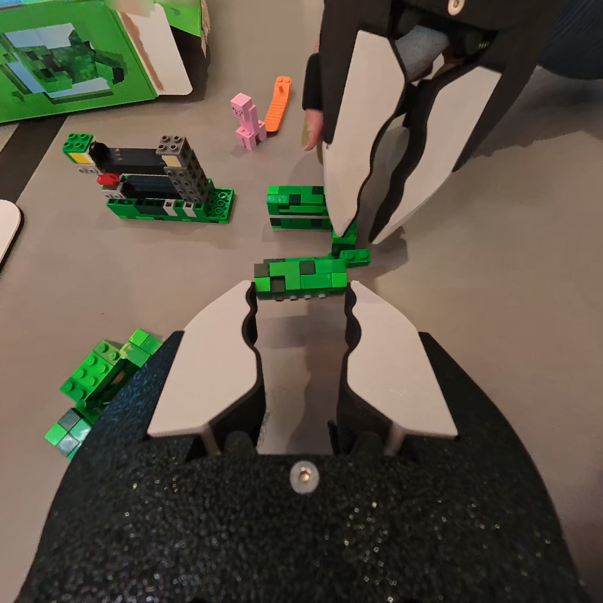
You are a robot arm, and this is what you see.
The long green block @ column 300, row 275 is how far from the green box @ column 65, row 58 in centimeters? A rough figure will do. Answer in JSON. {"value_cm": 31}
If you measured straight from the spot at column 519, row 18 to the green cube build @ column 101, row 375 with a ruler, what would you get in centimeters? A rough figure will do. Answer in JSON. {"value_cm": 25}
What depth does the camera see the long green block @ column 300, row 275 at in centimeters? A rough figure will do. Answer in JSON. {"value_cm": 13}
